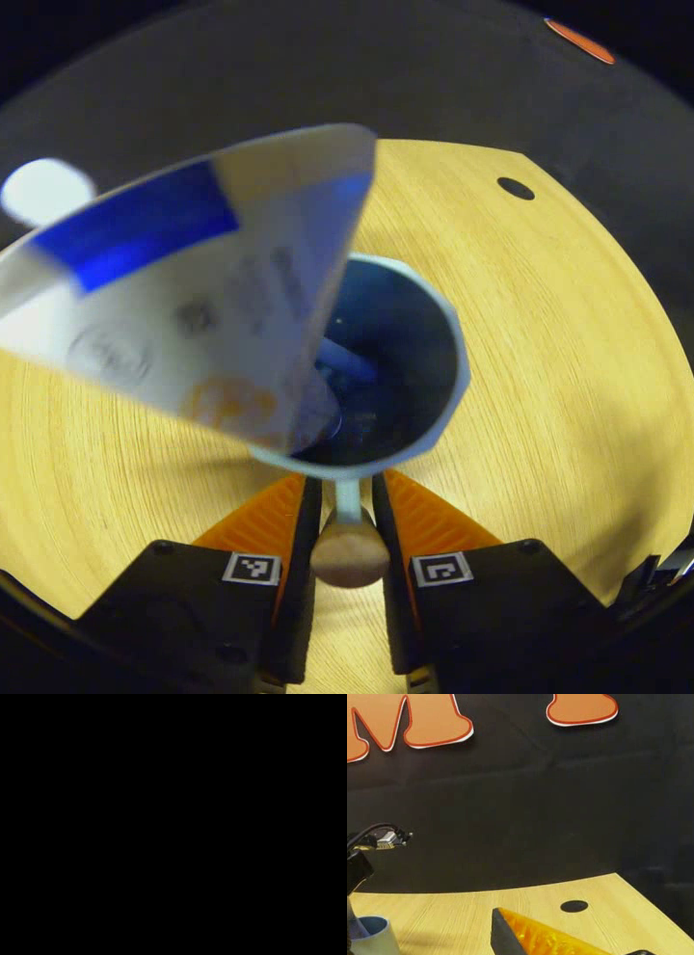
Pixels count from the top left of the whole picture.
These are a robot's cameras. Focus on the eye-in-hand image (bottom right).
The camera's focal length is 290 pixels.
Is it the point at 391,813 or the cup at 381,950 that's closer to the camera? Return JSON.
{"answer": "cup at 381,950"}
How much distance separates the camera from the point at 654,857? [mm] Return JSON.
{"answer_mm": 600}
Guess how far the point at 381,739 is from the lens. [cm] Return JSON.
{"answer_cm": 52.9}
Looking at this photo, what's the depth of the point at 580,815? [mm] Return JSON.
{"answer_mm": 581}
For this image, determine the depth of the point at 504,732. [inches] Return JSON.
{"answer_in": 21.0}
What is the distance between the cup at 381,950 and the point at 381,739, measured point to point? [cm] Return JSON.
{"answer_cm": 48.9}
